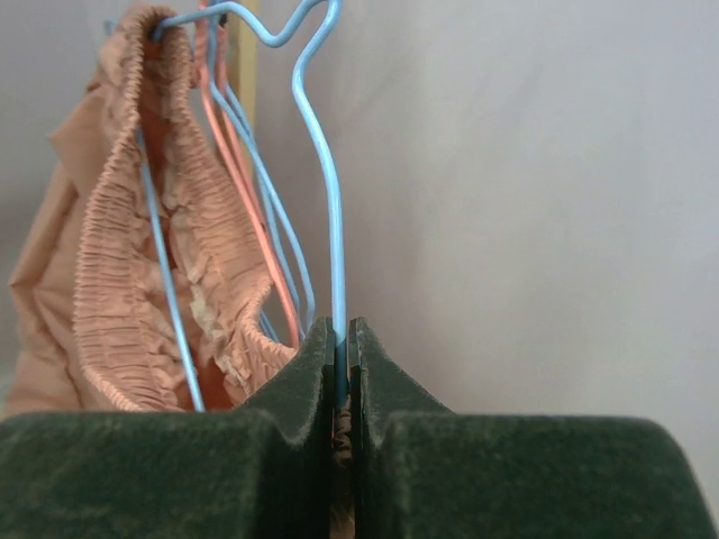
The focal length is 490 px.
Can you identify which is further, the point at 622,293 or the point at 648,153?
the point at 622,293

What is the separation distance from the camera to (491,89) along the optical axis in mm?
288

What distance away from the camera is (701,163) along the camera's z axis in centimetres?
24.0

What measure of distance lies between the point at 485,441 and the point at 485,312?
34.7 cm

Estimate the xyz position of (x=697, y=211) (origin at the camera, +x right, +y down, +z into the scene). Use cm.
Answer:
(17.2, -3.0, 25.1)

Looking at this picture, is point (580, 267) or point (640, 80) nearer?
point (640, 80)

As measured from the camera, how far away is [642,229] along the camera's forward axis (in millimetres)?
271

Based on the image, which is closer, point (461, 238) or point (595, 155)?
point (595, 155)

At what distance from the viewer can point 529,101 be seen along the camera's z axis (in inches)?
10.94

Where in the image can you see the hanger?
(331, 225)

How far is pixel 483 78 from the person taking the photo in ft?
0.944

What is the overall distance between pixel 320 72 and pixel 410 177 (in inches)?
3.96

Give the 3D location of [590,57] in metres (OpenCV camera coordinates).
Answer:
(0.117, -0.108, 0.251)

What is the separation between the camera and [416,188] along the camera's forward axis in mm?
354

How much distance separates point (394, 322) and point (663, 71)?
272 millimetres

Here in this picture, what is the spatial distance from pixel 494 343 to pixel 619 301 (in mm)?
103

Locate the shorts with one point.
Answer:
(116, 281)

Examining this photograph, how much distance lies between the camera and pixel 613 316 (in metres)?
0.306

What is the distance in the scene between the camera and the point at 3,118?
435 mm
